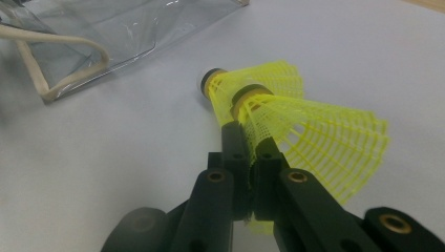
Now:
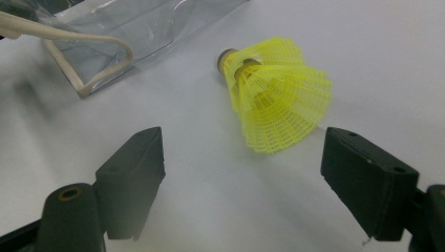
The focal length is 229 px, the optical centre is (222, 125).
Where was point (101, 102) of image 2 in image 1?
[67, 110]
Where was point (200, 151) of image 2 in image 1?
[173, 183]
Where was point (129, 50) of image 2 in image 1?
[104, 54]
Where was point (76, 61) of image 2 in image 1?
[45, 58]
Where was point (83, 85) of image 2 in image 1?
[48, 89]
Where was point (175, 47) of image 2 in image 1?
[158, 53]
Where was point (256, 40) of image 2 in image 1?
[247, 53]
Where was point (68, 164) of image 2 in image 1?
[18, 185]
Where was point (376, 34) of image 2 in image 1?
[376, 59]
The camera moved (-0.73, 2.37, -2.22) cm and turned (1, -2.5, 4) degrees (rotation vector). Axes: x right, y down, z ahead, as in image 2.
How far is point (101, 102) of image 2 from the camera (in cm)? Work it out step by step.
Same point in image 1: (67, 110)
Lens distortion: small
Corrected for the turn = (67, 110) rotated by (-1, 2.5, -4) degrees = (81, 125)
Shift in y = 125 - 102 = 23 px
Pixels from centre = 125 - 125 = 0 px
Depth = (focal length * move down - pixels from centre * move ahead) / shift = (229 * 2.37 - 0 * (-2.22)) / 23 = (542.73 - 0) / 23 = 542.73 / 23 = 23.6 cm
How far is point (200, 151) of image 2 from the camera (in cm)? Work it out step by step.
Same point in image 1: (173, 183)
Lens distortion: small
Corrected for the turn = (173, 183) rotated by (-1, 2.5, -4) degrees = (187, 190)
Shift in y = 190 - 151 = 39 px
Pixels from centre = 190 - 125 = 65 px
Depth = (focal length * move down - pixels from centre * move ahead) / shift = (229 * 2.37 - 65 * (-2.22)) / 39 = (542.73 - (-144.3)) / 39 = 687.03 / 39 = 17.6 cm
